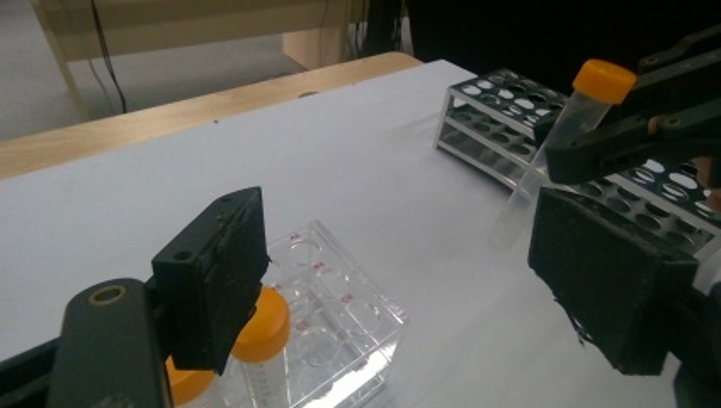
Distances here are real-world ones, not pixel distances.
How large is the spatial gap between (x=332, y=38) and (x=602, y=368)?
1.779 m

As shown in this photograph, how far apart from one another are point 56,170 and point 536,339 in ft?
1.361

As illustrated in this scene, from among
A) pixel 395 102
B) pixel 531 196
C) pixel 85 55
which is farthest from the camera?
pixel 85 55

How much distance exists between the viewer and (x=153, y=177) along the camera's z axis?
33.1cm

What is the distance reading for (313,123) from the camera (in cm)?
42.8

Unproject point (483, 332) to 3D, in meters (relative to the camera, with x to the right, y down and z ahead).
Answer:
(0.084, 0.087, 0.250)

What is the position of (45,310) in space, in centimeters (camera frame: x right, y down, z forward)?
(-19.8, 6.7, 23.0)

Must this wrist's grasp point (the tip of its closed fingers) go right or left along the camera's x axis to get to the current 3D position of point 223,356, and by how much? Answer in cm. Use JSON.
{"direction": "left", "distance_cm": 3.6}

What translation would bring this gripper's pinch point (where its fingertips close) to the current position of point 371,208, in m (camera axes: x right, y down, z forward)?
(0.000, 0.002, 0.219)

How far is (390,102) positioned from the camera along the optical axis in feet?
1.592

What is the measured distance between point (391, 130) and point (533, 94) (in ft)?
0.503

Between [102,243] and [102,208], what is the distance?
40 millimetres

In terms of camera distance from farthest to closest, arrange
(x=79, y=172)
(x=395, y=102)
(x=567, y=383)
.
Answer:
(x=395, y=102), (x=79, y=172), (x=567, y=383)

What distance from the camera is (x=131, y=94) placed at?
177.0 centimetres

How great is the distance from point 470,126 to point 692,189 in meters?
0.184

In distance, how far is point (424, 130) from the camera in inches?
17.39

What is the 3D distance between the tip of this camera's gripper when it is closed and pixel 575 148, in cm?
10.0

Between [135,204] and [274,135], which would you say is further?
[274,135]

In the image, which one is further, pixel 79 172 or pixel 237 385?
pixel 79 172

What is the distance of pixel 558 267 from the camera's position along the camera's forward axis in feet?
0.287

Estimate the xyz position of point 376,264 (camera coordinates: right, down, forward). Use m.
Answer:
(0.013, 0.046, 0.285)

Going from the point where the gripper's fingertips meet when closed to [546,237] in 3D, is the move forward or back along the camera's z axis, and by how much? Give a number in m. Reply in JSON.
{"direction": "back", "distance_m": 0.020}

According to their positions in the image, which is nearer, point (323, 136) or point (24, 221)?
point (24, 221)

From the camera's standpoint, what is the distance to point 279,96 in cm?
51.0

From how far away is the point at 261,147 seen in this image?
383 mm

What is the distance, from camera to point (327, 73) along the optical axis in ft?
1.897
